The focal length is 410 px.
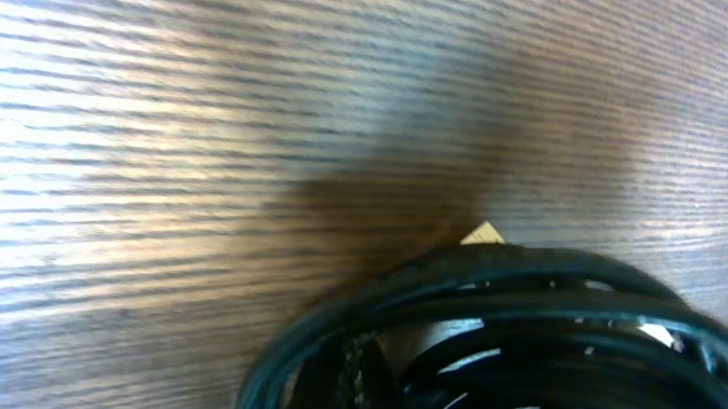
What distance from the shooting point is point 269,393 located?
8.9 cm

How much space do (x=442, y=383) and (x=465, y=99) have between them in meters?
0.069

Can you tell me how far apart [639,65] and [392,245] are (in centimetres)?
9.3

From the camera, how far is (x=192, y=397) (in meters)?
0.089

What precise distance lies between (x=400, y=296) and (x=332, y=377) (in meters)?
0.023

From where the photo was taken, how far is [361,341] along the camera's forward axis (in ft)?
0.280

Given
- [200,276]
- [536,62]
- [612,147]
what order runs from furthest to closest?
1. [612,147]
2. [536,62]
3. [200,276]

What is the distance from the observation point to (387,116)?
8.9 cm

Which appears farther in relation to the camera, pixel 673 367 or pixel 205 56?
pixel 673 367

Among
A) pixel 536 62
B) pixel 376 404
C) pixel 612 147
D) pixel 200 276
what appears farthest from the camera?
pixel 612 147

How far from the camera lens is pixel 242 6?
6.9 centimetres

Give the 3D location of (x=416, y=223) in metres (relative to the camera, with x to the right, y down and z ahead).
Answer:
(0.013, 0.005, 0.102)

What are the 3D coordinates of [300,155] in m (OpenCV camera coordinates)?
(-0.013, -0.010, 0.082)

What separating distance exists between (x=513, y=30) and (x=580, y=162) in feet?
0.162

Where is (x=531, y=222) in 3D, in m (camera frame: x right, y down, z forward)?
(0.050, 0.005, 0.122)

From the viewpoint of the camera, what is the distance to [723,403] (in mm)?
90

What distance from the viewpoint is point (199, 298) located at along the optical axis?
0.082 meters

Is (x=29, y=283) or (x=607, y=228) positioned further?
(x=607, y=228)

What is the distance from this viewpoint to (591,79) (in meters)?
0.114

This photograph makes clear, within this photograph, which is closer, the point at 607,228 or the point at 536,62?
the point at 536,62

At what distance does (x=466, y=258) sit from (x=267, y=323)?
48 millimetres

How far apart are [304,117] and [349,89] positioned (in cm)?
1.1

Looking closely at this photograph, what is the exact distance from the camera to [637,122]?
0.129 metres
